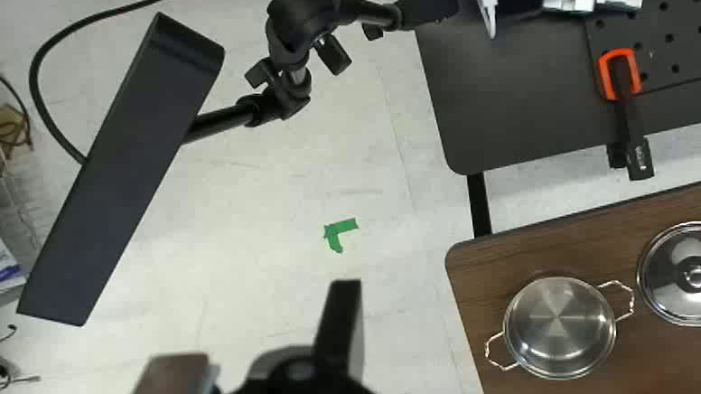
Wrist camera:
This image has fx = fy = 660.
> How far into the scene is the surface at (72, 360), counting from the camera? Roughly is fine.
around 6 feet
> From the pot seen at (560, 328), how far is the surface at (550, 20)? Roughly is fine.
around 1 foot
> Is it the pot seen at (560, 328) or the surface at (439, 284) that's farther from the camera?
the surface at (439, 284)
> Could you check which is nearer to the camera, the surface at (366, 216) or the lid seen at (688, 281)?
the lid seen at (688, 281)
> For this image, determine the depth of the surface at (550, 20). Roughly is fine.
around 2 feet
> The surface at (652, 386) or the surface at (398, 377), which one's closer?
the surface at (652, 386)
